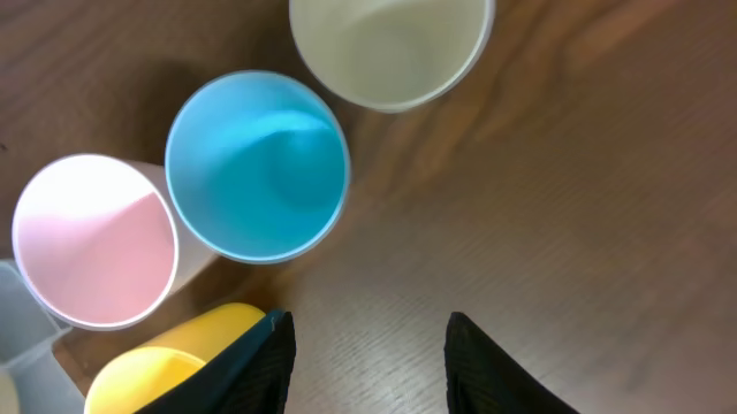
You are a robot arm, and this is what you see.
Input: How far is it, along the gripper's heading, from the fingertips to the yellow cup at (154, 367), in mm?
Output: 53 millimeters
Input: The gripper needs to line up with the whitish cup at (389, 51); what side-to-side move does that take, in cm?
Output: 1.3 centimeters to the right
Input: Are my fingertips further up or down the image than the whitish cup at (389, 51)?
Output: Down
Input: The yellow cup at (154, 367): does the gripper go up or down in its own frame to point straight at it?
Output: Down
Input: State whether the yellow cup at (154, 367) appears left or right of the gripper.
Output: Left
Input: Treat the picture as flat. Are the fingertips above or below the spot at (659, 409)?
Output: Above
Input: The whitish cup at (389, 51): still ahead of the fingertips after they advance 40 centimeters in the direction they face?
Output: No
